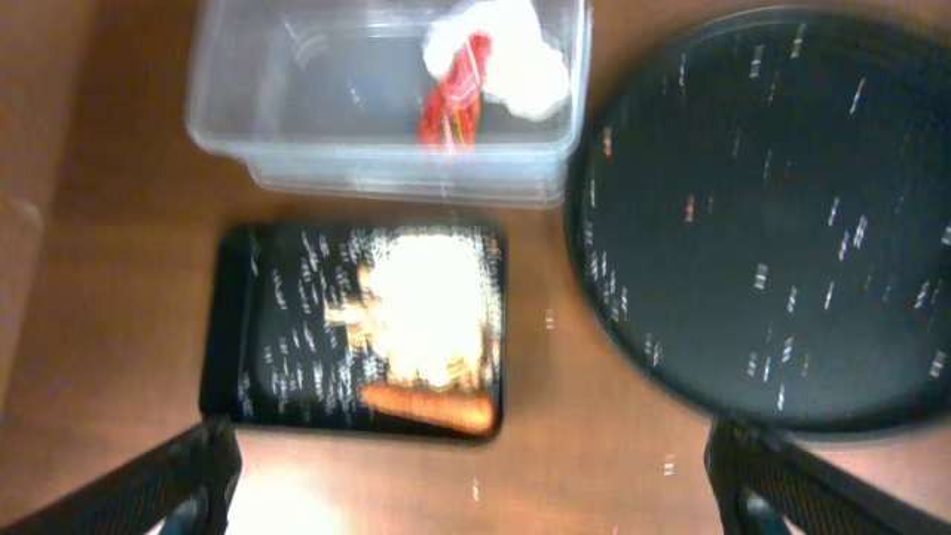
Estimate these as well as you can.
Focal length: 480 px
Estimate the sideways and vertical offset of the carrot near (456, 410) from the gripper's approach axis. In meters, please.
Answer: left: 0.016 meters and down: 0.208 meters
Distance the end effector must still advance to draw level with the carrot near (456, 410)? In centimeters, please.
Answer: 23.5 centimeters
